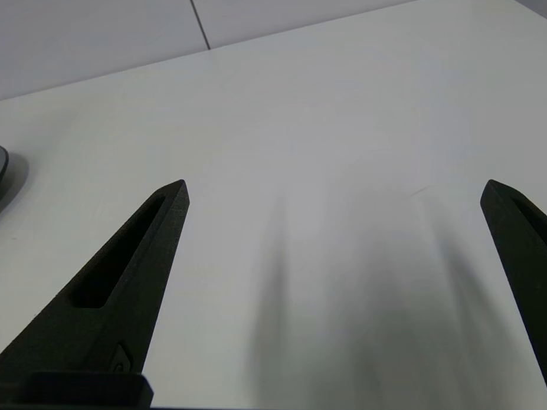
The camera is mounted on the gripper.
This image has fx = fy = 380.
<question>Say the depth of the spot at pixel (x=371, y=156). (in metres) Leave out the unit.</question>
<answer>0.303</answer>
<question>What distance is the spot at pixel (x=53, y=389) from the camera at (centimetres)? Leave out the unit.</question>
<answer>6.5</answer>
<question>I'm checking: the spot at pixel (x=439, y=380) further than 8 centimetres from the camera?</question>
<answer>Yes</answer>
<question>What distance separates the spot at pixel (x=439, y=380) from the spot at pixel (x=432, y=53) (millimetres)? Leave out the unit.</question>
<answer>360</answer>
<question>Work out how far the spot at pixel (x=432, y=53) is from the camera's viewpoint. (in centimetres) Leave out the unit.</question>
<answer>41.0</answer>
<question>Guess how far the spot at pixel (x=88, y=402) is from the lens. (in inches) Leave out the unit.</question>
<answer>2.5</answer>
